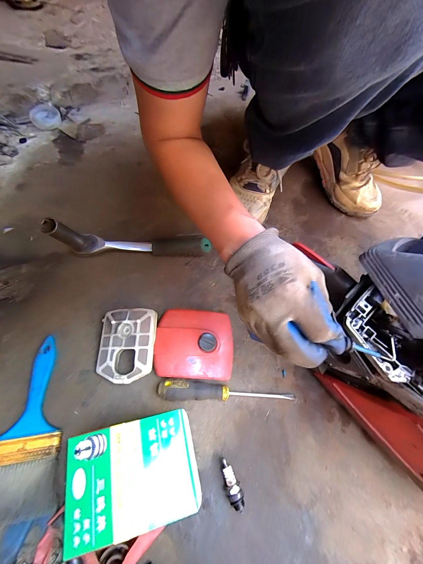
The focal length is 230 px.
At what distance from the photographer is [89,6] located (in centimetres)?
63.2

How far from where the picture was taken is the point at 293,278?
0.180m

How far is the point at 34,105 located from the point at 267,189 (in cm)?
54.4

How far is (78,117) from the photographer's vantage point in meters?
0.541

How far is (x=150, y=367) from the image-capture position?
313 millimetres

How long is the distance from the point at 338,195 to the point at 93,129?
0.587 meters

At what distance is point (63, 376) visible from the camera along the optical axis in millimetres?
319

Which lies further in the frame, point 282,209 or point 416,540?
point 282,209

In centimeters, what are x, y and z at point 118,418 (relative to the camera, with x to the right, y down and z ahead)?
(-12.2, 17.9, 29.9)

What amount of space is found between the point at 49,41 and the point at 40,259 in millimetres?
583

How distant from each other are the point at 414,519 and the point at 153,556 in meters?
0.290

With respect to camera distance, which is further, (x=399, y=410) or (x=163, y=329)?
(x=163, y=329)

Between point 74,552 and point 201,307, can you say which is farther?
point 201,307

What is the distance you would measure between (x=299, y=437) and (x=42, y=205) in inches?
23.50

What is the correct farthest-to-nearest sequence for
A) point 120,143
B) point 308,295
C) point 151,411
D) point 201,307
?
point 120,143, point 201,307, point 151,411, point 308,295

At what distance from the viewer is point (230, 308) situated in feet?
1.275

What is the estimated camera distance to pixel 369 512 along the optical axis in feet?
0.853

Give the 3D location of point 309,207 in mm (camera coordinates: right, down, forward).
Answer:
(221, -169, 515)

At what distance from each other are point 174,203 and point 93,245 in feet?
0.599

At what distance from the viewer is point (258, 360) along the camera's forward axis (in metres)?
0.346

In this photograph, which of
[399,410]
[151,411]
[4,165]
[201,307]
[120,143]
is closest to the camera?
[399,410]

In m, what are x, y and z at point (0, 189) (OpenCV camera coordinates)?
(-0.404, -0.177, 0.436)

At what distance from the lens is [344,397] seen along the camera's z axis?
11.30 inches
